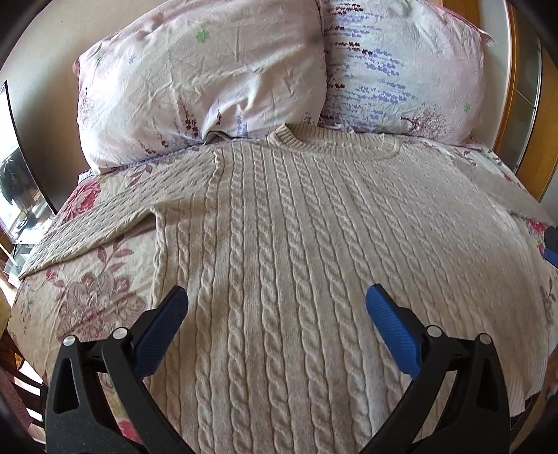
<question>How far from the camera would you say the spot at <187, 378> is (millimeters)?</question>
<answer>Depth: 112 millimetres.</answer>
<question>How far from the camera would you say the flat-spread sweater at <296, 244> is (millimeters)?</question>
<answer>Depth: 187 millimetres.</answer>
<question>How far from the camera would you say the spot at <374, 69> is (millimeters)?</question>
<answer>Depth: 267 millimetres.</answer>
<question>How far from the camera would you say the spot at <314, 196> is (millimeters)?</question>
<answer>Depth: 234 millimetres.</answer>
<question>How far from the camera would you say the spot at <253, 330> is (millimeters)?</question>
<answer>Depth: 137 millimetres.</answer>
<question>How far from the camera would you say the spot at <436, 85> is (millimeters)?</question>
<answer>Depth: 247 millimetres.</answer>
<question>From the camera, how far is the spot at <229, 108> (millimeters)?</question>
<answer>Its depth is about 293 millimetres.</answer>
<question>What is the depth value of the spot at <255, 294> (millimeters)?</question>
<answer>The depth is 157 millimetres.</answer>
